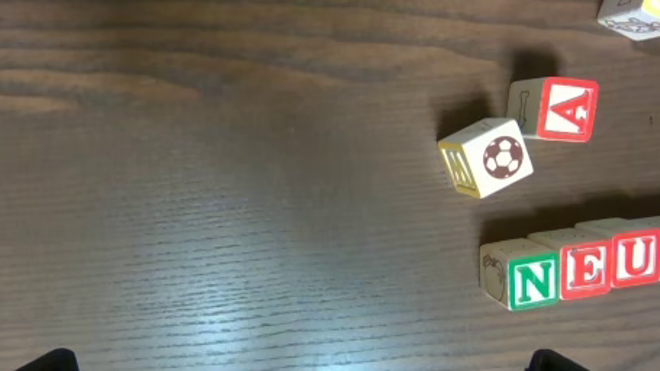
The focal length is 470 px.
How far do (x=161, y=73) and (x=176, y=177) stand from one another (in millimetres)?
52

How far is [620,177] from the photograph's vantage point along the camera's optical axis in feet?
0.945

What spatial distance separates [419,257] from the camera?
27.0 centimetres

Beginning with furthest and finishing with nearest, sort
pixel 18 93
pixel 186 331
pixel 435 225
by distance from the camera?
pixel 435 225 > pixel 186 331 > pixel 18 93

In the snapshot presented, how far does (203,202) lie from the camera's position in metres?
0.243

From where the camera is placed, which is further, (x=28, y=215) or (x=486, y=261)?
(x=486, y=261)

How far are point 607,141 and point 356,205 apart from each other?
5.99 inches

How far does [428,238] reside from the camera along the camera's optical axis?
10.61 inches

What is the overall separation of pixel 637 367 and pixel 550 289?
0.389 feet

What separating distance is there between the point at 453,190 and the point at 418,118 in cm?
4.5

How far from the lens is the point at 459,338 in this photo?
281 mm

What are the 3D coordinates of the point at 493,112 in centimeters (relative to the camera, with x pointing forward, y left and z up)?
(26.8, -8.9, 4.0)

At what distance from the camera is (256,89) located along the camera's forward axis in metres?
0.242

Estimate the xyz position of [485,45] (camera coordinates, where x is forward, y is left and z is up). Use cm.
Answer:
(26.2, -8.3, 7.5)

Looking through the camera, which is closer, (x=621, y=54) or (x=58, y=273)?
(x=58, y=273)

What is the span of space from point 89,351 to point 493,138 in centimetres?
23.8

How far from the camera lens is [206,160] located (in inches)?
9.49

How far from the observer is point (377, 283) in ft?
0.876

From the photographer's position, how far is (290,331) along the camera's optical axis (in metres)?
0.261

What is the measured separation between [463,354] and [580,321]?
0.078 meters

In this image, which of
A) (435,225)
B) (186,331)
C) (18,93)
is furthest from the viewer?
(435,225)

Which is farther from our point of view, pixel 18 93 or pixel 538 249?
pixel 538 249

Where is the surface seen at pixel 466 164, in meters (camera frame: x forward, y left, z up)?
(0.240, -0.067, 0.010)
